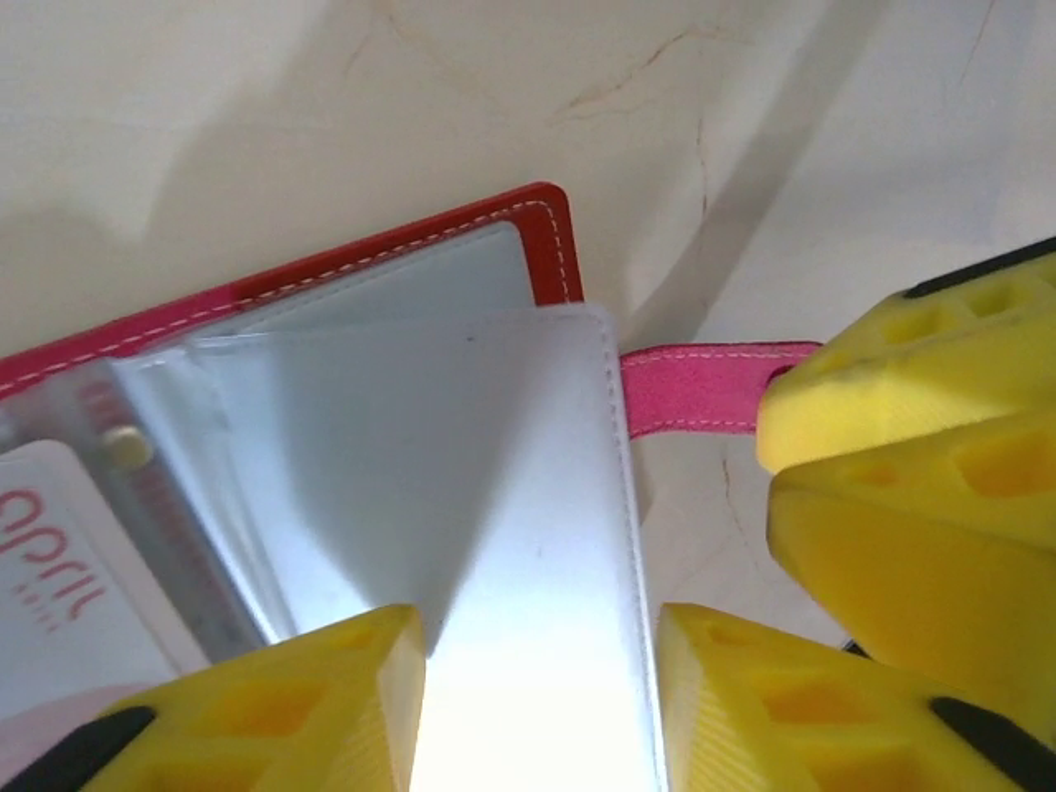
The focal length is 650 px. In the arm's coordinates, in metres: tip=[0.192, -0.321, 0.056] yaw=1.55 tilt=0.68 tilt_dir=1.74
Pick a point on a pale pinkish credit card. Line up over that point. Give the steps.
Pale pinkish credit card: at (58, 612)
Spot straight below the gripper: (477, 585)
Error right in the picture: about -0.053 m
Error up in the picture: about 0.012 m (measured parallel to the ground, though from here the point appears below the landing spot)
Picture right, in the arm's axes = (cos(yaw), sin(yaw)) = (cos(1.55), sin(1.55)) = (0.021, 1.000)
Picture up, in the arm's axes = (-sin(yaw), cos(yaw)) = (-1.000, 0.021)
Move = error right * picture right + error up * picture up = -0.053 * (0.021, 1.000) + 0.012 * (-1.000, 0.021) = (-0.013, -0.053) m
New position = tip + move = (0.192, -0.321) + (-0.013, -0.053) = (0.179, -0.374) m
Length of the move = sqrt((-0.013)^2 + (-0.053)^2) = 0.055 m
Lined up to begin with (within 0.02 m)? 0.055 >= 0.02, so no
